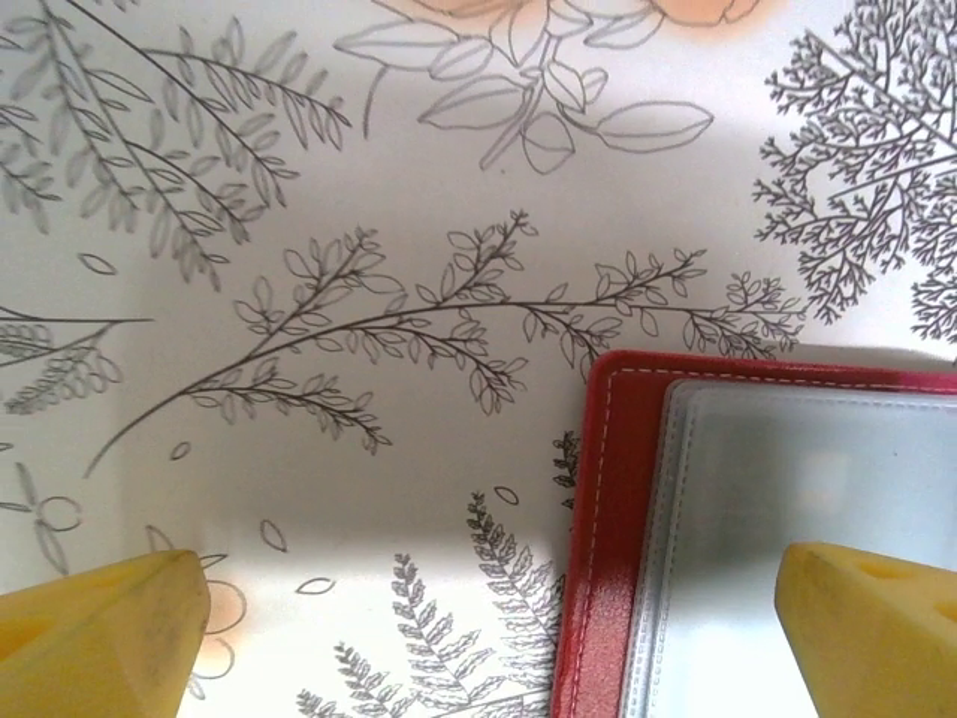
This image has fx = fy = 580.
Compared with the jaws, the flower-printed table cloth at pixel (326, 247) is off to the left.
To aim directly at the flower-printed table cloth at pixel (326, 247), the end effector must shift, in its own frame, up.
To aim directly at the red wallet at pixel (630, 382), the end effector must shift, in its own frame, up.
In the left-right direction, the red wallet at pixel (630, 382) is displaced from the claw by 2.4 centimetres right.
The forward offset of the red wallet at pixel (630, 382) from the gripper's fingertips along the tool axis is 2.2 centimetres.
